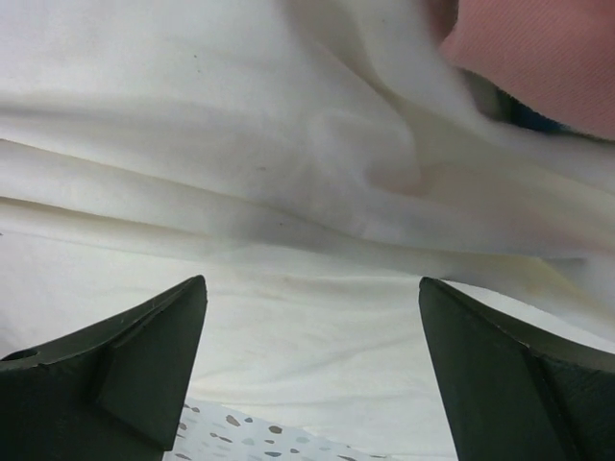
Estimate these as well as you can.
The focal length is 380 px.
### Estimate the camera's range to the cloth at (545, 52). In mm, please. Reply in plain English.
Along the camera's viewing axis, the cloth at (545, 52) is 69 millimetres out.

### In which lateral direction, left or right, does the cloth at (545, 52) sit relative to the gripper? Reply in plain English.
In the photo, the cloth at (545, 52) is found to the right of the gripper.

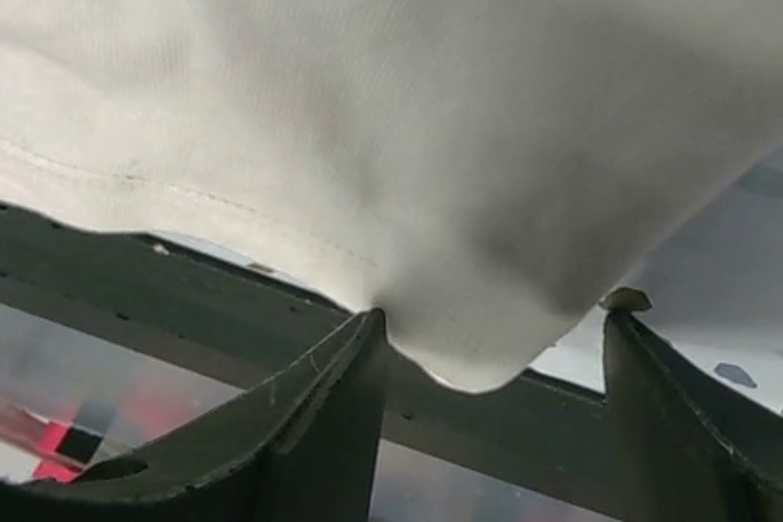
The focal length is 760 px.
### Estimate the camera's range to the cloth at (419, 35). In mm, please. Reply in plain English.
Along the camera's viewing axis, the cloth at (419, 35) is 89 millimetres out.

